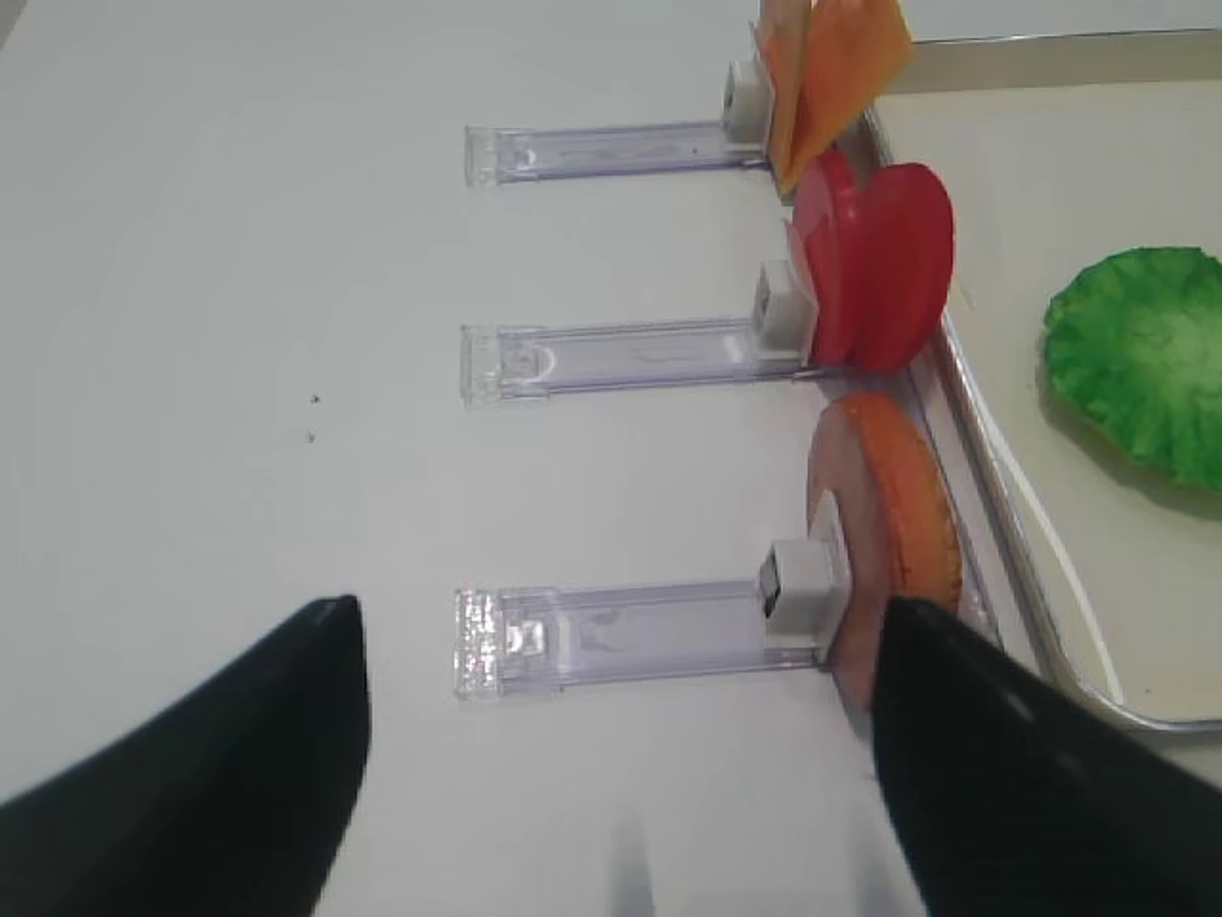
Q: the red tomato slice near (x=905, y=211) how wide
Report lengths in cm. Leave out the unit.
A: 2.9
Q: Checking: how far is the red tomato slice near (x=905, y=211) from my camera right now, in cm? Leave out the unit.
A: 35.0
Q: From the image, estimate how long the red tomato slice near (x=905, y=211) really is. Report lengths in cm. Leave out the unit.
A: 7.6
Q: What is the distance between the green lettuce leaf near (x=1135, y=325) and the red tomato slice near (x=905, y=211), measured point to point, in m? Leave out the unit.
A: 0.117
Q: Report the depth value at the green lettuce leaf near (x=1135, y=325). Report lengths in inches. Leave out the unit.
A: 15.2
